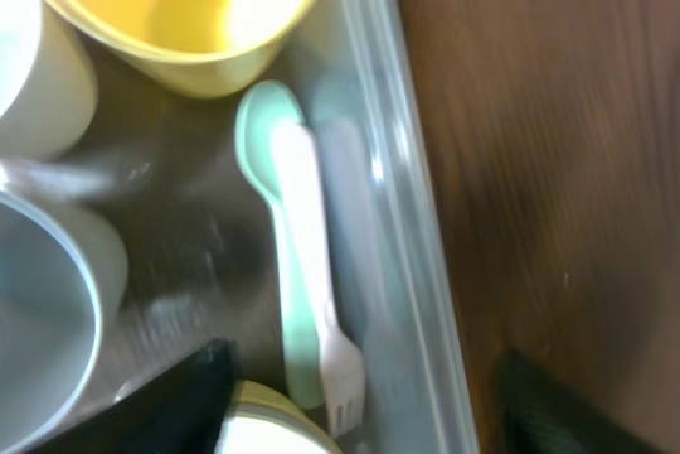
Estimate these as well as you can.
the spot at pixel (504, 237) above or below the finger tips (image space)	above
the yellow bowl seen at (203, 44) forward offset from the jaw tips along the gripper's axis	5.2 in
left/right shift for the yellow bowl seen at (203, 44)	2.9 in to the left
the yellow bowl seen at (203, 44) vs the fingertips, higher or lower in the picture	higher
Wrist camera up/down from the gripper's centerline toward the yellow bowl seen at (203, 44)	up
